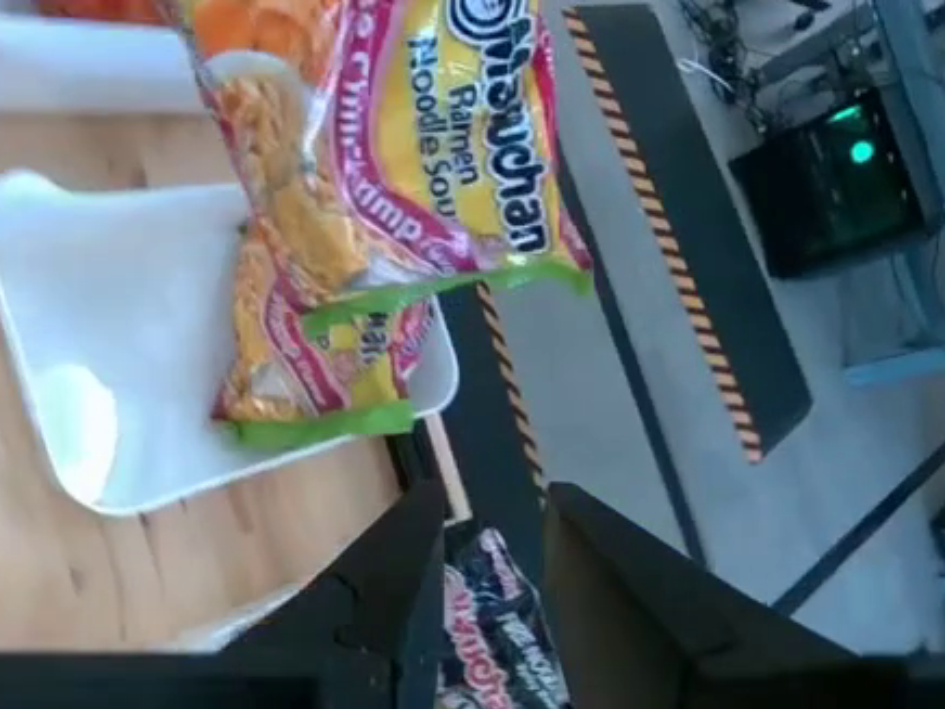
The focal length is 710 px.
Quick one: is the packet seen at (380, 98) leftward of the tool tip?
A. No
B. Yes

B.

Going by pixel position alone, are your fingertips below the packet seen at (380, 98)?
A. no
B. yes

B.

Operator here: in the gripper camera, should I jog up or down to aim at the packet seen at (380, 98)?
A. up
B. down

A.

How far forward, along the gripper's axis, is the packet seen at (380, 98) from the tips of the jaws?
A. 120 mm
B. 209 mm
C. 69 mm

A.

